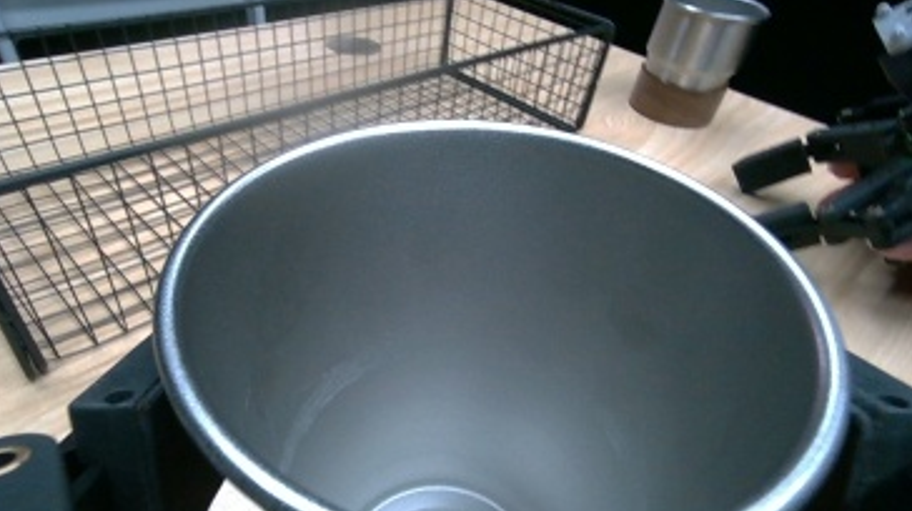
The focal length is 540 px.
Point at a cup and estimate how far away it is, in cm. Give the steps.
Location: (710, 21)
Edges: (650, 42), (734, 69)
Size in pixels = √((734 − 650)² + (69 − 42)²) = 88 px
True size ≈ 6.4 cm
Distance = focal length × true size / size in pixels = 540 × 6.4 / 88 = 39.3 cm
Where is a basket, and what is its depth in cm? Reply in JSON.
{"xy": [71, 146], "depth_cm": 32.5}
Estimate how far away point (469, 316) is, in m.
0.117
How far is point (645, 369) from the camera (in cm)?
9.2
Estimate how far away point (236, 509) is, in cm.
17.8
